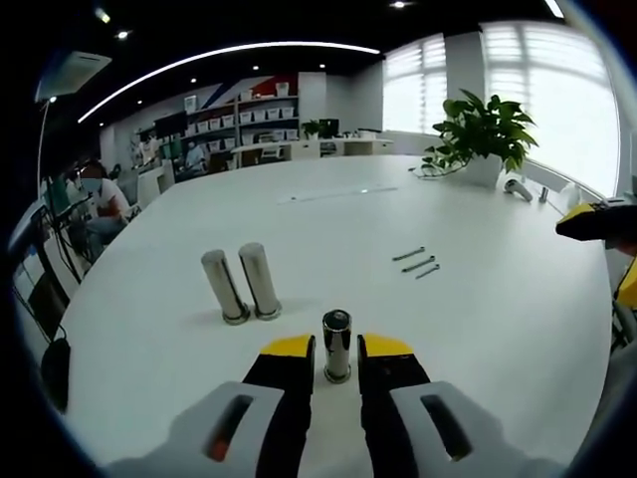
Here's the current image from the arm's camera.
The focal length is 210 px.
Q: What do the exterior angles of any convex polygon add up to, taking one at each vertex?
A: They always add up to 360 degrees.
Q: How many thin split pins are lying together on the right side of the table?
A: Three
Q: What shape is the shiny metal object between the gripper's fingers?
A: A cylinder
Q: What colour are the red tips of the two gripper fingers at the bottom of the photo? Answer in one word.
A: Yellow
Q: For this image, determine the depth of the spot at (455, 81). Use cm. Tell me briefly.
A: Depth: 184 cm.
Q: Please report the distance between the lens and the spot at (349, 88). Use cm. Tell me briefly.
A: Close to 460 cm.
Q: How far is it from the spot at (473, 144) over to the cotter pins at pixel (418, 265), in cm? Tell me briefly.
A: Somewhere around 60 cm.
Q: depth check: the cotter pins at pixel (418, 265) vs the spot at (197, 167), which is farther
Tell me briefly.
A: Looks like the spot at (197, 167).
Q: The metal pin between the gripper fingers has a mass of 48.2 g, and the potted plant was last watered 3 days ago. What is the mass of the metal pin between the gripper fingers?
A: 48.2 g
